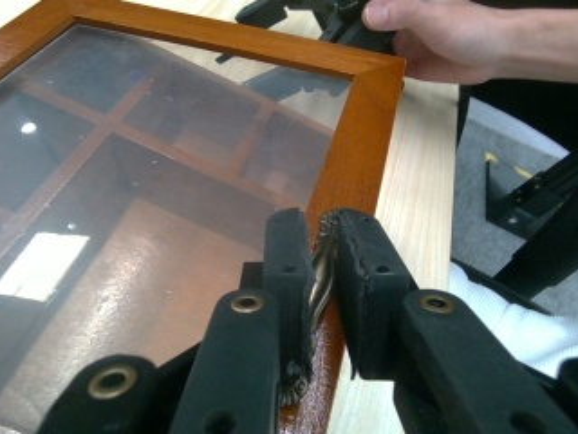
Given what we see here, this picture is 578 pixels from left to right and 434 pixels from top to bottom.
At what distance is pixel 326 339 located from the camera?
95mm

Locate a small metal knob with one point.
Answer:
(318, 272)

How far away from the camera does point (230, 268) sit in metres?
0.140

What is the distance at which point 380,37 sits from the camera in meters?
0.277

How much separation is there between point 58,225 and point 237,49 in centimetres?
13.4

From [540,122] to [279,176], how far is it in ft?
5.095

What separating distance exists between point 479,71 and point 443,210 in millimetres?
115

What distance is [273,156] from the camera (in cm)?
18.2

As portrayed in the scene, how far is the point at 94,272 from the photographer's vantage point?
0.433 feet

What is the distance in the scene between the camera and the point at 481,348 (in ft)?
0.200

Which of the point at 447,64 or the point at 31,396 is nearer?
the point at 31,396

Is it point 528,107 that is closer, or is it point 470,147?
point 528,107

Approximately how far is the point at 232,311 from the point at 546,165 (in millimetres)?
2048

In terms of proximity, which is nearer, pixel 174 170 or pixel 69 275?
pixel 69 275

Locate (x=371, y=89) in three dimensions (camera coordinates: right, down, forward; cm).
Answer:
(4.2, -6.5, 20.2)

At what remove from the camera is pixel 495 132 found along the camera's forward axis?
1.754 m

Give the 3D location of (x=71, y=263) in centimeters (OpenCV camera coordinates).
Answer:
(-7.5, 1.6, 13.3)

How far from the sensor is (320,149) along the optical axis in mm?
186
